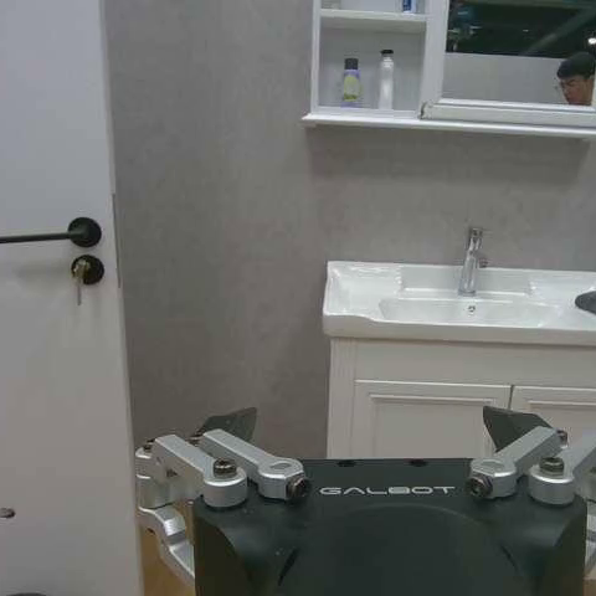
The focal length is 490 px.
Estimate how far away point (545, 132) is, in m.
1.20
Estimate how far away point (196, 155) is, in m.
1.31
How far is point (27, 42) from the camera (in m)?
0.74
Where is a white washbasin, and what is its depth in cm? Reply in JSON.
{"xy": [381, 301], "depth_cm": 126.5}
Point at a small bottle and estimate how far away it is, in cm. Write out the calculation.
Pixel: (350, 83)
Edges: (352, 58), (352, 107)
Apparent span = 107 - 58 = 49 px
True span: about 11.6 cm
Distance = focal length * true span / apparent span = 490 * 11.6 / 49 = 116.0 cm
